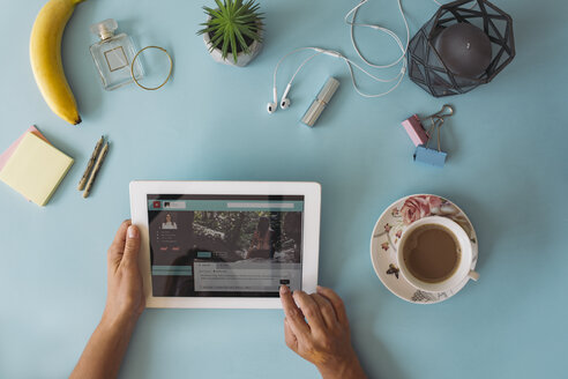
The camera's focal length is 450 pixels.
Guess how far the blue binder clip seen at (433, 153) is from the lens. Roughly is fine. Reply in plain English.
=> Along the camera's viewing axis, the blue binder clip seen at (433, 153) is 24 in out.
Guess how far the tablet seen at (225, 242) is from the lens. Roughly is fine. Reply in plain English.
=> Along the camera's viewing axis, the tablet seen at (225, 242) is 23 in out.
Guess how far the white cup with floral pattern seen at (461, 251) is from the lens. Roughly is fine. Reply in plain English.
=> Along the camera's viewing axis, the white cup with floral pattern seen at (461, 251) is 23 in out.
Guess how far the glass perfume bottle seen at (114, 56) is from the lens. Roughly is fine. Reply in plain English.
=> Along the camera's viewing axis, the glass perfume bottle seen at (114, 56) is 24 in out.
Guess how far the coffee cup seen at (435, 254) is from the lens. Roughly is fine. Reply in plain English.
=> Along the camera's viewing axis, the coffee cup seen at (435, 254) is 23 in out.
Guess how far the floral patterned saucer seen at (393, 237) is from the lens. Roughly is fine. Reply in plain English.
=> Along the camera's viewing axis, the floral patterned saucer seen at (393, 237) is 24 in out.
